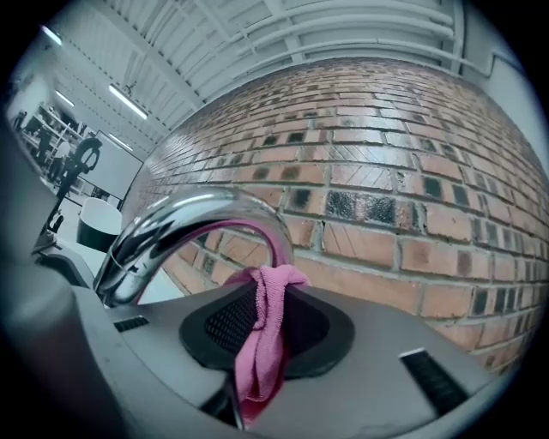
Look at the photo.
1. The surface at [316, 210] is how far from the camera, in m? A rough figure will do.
0.22
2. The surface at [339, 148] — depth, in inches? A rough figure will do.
9
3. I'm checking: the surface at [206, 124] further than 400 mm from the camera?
Yes
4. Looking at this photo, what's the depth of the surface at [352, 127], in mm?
247
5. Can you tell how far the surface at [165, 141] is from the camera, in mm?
1747
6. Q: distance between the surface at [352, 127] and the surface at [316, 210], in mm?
241
